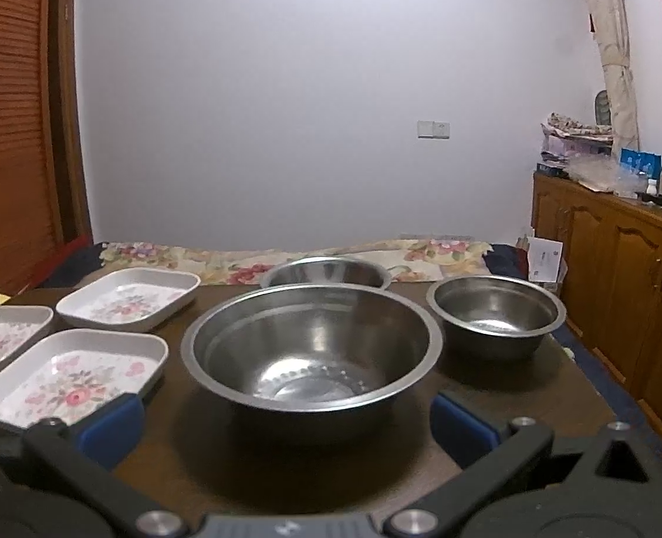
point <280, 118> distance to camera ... 2113 millimetres.
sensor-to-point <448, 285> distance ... 407 millimetres.
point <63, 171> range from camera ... 1243 millimetres.
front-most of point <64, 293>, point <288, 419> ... Point <288, 419>.
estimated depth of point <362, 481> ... 226 millimetres.
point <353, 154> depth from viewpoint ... 2173 millimetres.
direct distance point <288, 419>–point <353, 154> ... 2070 millimetres.
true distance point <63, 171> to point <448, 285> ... 1362 millimetres.
